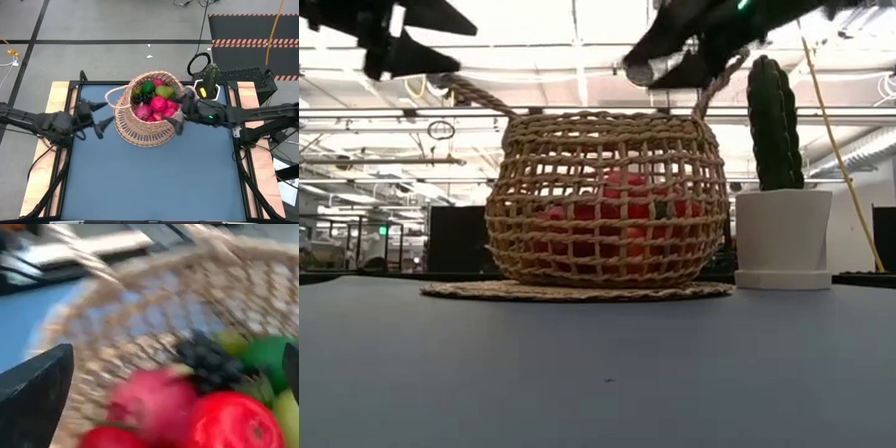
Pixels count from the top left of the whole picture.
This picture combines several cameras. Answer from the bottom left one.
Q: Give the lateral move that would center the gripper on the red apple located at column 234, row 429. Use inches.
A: That's 1.9 in to the right.
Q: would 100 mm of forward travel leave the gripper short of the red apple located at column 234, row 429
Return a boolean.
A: False
